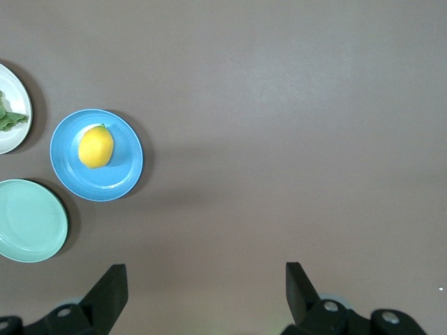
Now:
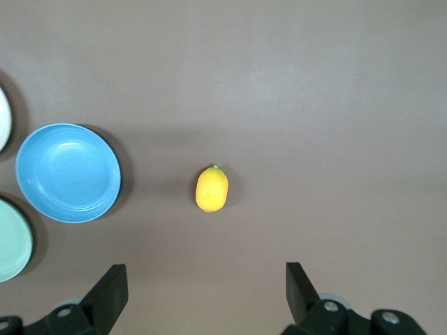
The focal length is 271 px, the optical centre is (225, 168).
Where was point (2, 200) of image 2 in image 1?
[39, 185]
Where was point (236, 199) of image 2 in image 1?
[250, 169]
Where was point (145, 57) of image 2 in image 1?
[157, 43]
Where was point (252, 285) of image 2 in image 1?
[272, 252]
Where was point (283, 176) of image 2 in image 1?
[293, 144]
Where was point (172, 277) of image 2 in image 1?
[196, 249]
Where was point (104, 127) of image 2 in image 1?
[124, 111]
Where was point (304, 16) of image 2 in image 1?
out of view
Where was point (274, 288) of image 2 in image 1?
[293, 254]
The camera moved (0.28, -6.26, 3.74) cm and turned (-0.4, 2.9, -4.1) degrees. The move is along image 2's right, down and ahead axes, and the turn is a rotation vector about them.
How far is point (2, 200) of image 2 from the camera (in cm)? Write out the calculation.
Match in image 1: (39, 185)
Lens distortion: small
Corrected for the turn = (39, 185) rotated by (0.4, -2.9, 4.1) degrees = (17, 169)
Parallax in y = 169 - 200 = -31 px
Pixels from centre = 169 - 168 = 1 px
Depth = (focal length * move down - pixels from centre * move ahead) / parallax = (271 * (-6.26) - 1 * 3.74) / (-31) = (-1696.46 - 3.74) / (-31) = -1700.2 / (-31) = 54.8 cm
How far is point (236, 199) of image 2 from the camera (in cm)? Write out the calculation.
Match in image 1: (250, 169)
Lens distortion: small
Corrected for the turn = (250, 169) rotated by (0.4, -2.9, 4.1) degrees = (236, 168)
Parallax in y = 168 - 199 = -31 px
Pixels from centre = 168 - 168 = 0 px
Depth = (focal length * move down - pixels from centre * move ahead) / parallax = (271 * (-6.26) - 0 * 3.74) / (-31) = (-1696.46 - 0) / (-31) = -1696.46 / (-31) = 54.7 cm
